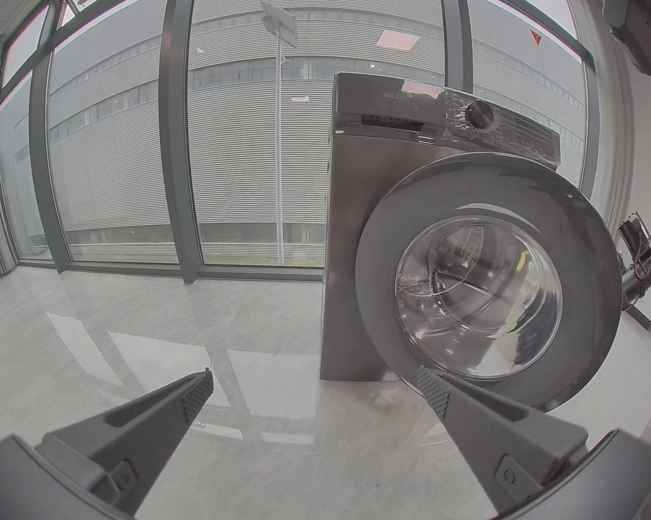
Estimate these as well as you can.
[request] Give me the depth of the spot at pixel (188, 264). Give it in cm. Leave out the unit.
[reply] 115.3
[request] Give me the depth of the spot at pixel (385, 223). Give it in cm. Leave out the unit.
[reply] 41.2
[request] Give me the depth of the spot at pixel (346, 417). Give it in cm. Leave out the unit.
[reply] 57.1
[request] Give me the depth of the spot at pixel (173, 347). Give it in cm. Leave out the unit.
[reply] 73.8
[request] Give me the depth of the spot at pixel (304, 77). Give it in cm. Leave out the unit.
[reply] 90.4
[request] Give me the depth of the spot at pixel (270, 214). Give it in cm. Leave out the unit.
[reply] 120.2
